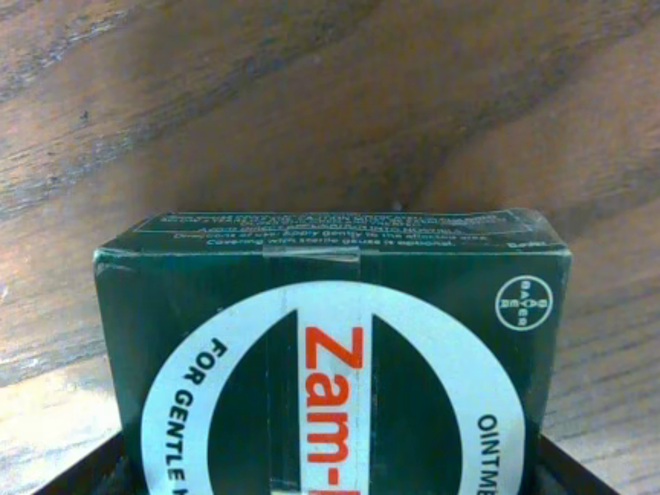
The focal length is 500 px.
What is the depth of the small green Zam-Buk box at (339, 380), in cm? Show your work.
Real size ≈ 6.2 cm
Opposite edges: (115, 384), (549, 378)
Apparent size = √((549 − 115)² + (384 − 378)²) = 434 px
Depth = focal length × real size ÷ apparent size = 500 × 6.2 ÷ 434 = 7.1 cm
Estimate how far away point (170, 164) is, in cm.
8.8
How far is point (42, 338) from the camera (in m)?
0.099
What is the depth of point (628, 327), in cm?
9.4
